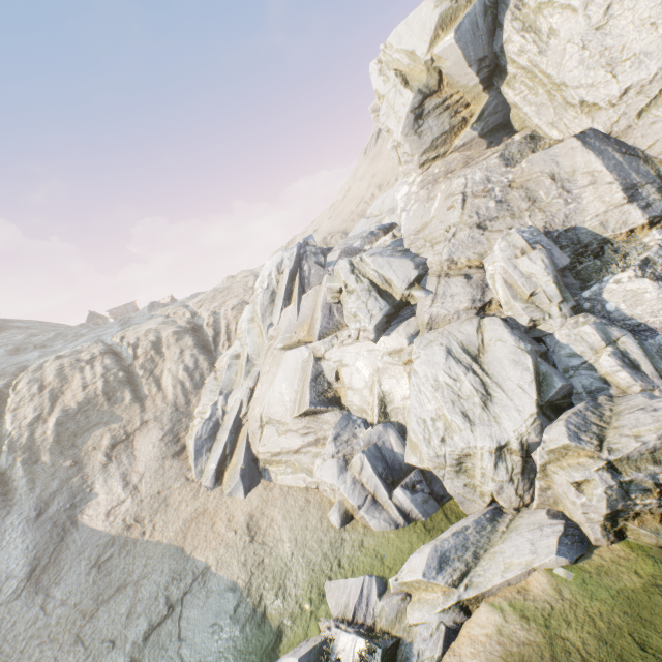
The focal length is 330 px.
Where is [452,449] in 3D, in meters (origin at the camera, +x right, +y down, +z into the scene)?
(3.93, 3.83, 10.71)

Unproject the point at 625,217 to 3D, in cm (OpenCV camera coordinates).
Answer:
(1081, -416, 1216)

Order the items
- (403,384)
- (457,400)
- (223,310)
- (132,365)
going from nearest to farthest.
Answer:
1. (457,400)
2. (403,384)
3. (132,365)
4. (223,310)

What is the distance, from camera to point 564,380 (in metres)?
10.4

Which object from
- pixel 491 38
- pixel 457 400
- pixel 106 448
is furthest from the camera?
pixel 106 448

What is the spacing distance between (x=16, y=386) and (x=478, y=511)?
126 feet

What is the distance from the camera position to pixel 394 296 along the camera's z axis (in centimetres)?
1664

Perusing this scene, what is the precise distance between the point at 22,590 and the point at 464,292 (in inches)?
912

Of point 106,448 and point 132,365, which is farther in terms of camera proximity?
point 132,365

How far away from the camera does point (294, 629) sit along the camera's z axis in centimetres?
984

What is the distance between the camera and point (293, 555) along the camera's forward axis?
1218 cm

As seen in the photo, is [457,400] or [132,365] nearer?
[457,400]

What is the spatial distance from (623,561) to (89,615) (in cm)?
1770

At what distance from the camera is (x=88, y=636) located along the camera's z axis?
12039 millimetres

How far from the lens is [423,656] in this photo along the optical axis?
7.76 m

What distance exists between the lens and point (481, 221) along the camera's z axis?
1561 centimetres

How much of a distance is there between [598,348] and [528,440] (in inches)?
154

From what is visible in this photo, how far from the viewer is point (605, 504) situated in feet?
24.6

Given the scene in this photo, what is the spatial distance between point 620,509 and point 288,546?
1054cm

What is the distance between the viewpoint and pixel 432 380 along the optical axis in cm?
1260

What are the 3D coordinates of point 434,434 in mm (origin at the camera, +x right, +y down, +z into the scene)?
(3568, 3568, 11359)

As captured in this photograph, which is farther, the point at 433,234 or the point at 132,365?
the point at 132,365

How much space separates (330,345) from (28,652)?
1653 cm
